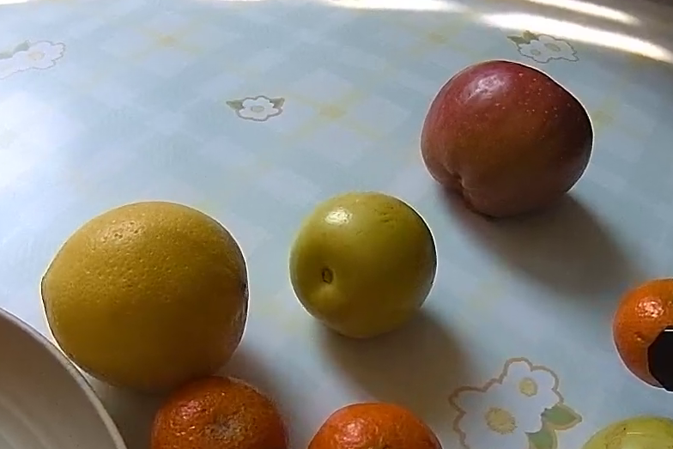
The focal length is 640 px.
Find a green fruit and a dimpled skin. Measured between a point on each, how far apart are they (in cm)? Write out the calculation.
Green fruit: pixel (362, 263), depth: about 19.2 cm
Dimpled skin: pixel (505, 136), depth: about 23.2 cm
Gap in the image plane: about 7.4 cm
Depth gap = 23.2 - 19.2 = 4.0 cm
Distance = sqrt(gap in the image plane^2 + depth gap^2) = sqrt(7.4^2 + 4.0^2) = 8.4 cm
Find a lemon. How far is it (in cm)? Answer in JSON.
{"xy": [142, 294], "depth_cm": 16.3}
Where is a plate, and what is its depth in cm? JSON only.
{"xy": [28, 441], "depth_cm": 17.1}
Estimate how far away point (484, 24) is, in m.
0.380
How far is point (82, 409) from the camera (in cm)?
16.2
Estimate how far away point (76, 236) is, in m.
0.170
